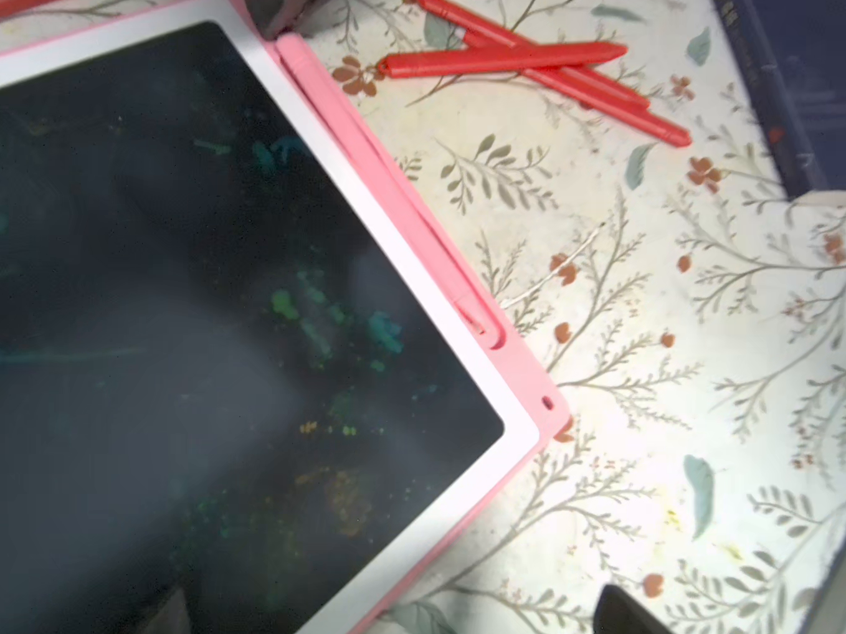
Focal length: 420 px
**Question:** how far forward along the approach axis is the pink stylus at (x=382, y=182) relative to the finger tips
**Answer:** ~96 millimetres.

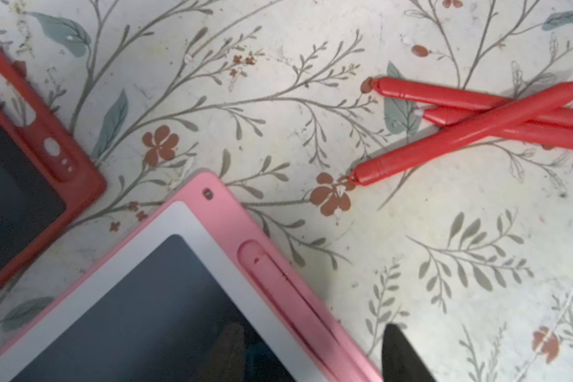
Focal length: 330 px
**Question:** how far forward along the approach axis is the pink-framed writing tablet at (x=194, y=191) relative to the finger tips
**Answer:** ~49 millimetres.

